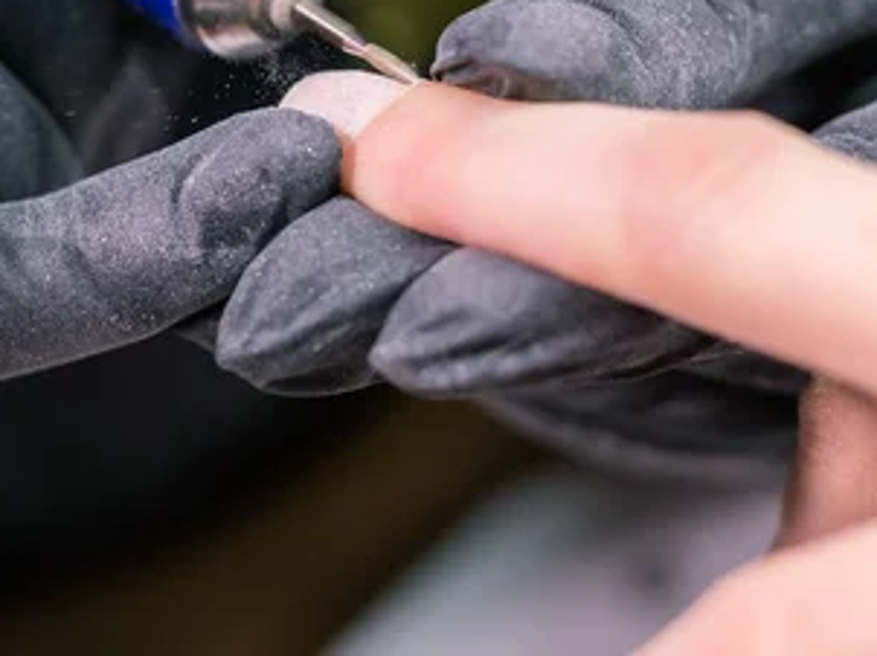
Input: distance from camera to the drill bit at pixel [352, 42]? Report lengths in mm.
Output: 244 millimetres or so.
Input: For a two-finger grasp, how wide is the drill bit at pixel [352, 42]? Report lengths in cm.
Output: Maybe 0.3 centimetres.
